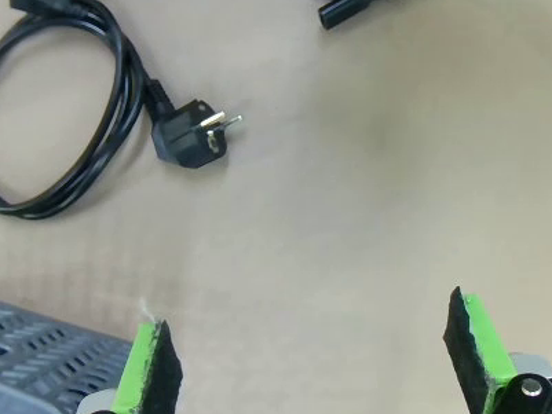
how far is it the point at x=445, y=195 to the point at x=450, y=172
Report lengths in meters. -> 0.015
how far is it the point at x=370, y=17 to the point at x=200, y=128
Report lengths in meters. -> 0.129
how far is it the point at x=225, y=263 to the point at x=426, y=241
Report lengths in meters. -> 0.126
What distance is the point at x=450, y=172 from the camera at (meters)? -> 0.296
Quick one: depth of the point at x=370, y=17 (meters)? -> 0.297
